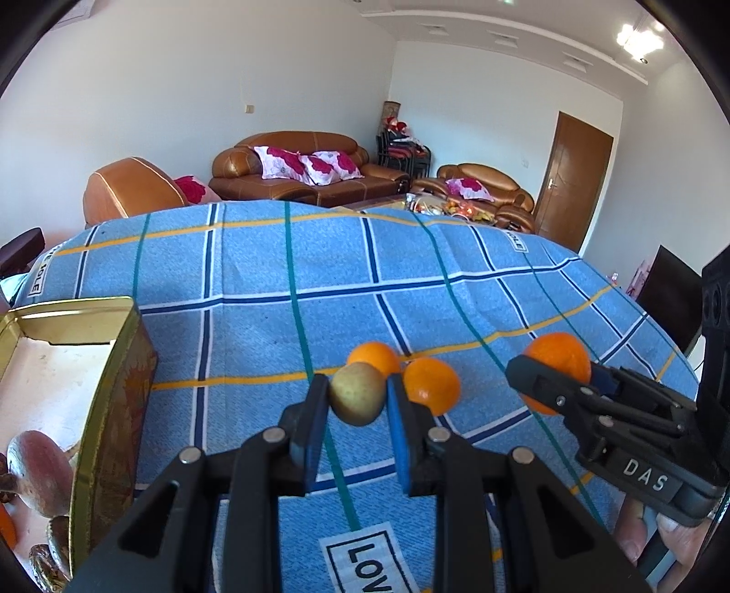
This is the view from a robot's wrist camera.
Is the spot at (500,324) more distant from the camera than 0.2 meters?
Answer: Yes
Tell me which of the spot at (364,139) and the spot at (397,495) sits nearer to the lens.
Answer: The spot at (397,495) is nearer the lens.
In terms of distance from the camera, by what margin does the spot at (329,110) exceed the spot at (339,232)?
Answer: 2.51 meters behind.
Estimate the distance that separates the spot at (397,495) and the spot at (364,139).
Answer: About 4.30 meters.
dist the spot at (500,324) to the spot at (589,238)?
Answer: Looks like 4.38 meters.
